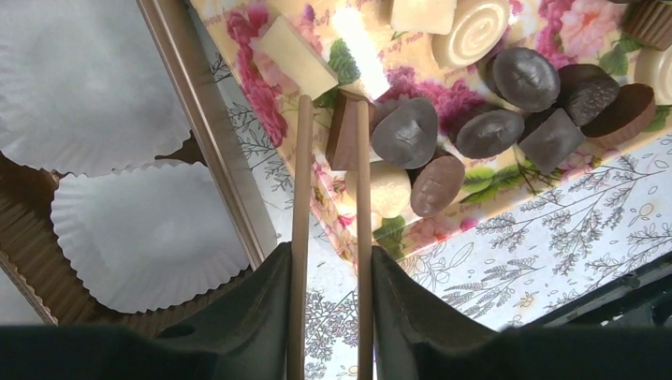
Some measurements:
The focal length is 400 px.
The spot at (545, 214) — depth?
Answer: 24.7 cm
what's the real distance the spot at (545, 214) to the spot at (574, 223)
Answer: 2.3 cm
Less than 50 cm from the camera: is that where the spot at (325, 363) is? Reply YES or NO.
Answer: YES
